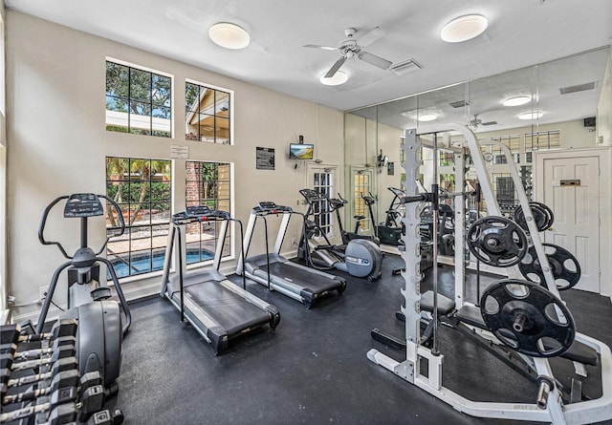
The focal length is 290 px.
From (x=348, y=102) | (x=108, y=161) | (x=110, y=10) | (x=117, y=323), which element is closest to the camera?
(x=117, y=323)

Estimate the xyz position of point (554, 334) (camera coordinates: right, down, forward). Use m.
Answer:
(1.60, 0.79, 1.85)

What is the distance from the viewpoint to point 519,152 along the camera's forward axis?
4.88 meters

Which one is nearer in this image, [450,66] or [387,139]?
[450,66]

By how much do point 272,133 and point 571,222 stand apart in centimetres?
528

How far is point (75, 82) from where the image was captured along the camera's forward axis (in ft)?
11.8

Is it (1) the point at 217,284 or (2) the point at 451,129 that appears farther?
(1) the point at 217,284

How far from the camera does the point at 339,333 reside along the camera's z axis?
3158mm

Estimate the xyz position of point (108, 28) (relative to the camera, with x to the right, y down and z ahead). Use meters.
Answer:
(-2.45, -2.29, 3.56)

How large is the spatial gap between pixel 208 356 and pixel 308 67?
4.37 m

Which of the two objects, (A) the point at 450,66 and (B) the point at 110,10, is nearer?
(B) the point at 110,10

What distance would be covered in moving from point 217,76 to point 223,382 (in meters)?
4.66

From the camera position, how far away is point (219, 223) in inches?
211

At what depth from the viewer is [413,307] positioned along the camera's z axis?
231cm

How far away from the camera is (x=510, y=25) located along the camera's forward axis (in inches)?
137

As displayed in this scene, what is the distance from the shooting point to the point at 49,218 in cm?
347

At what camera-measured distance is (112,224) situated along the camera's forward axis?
4.07 meters

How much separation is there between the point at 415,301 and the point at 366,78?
4235 millimetres

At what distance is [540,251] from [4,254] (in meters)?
5.29

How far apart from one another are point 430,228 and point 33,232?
19.7 ft

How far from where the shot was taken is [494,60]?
4453 mm

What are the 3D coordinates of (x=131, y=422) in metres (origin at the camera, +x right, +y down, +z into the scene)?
(-1.21, 1.46, 2.00)

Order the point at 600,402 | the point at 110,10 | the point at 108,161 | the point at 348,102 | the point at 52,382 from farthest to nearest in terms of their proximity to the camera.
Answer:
the point at 348,102
the point at 108,161
the point at 110,10
the point at 600,402
the point at 52,382
